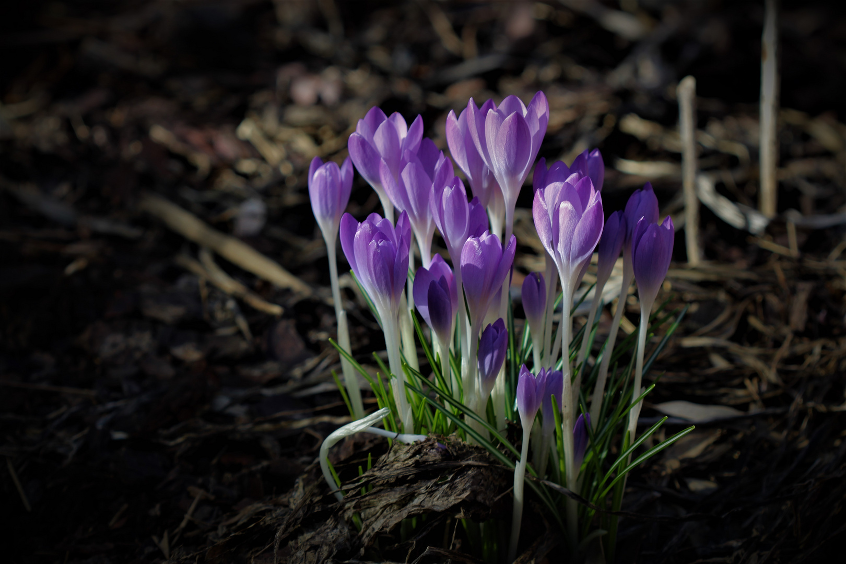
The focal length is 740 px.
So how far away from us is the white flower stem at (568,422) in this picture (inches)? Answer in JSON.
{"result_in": 9.7}
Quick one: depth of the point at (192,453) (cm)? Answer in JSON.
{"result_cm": 36.3}
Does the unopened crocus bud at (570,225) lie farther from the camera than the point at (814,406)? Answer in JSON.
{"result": false}
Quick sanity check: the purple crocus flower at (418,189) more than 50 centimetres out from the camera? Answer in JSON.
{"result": false}
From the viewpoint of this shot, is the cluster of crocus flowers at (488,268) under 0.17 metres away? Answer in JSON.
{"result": false}
